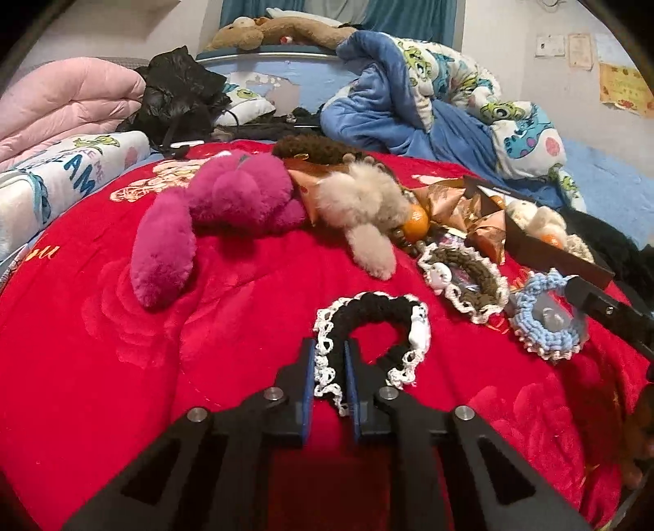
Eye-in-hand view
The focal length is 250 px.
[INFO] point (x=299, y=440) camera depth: 0.062 m
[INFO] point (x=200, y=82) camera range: 0.749 m
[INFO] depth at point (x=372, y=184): 0.173 m
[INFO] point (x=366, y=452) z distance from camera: 0.079 m
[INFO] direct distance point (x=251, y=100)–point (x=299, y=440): 1.308 m
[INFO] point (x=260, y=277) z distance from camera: 0.154 m
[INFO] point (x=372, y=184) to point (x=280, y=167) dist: 0.076 m
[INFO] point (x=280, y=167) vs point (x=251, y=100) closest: point (x=280, y=167)
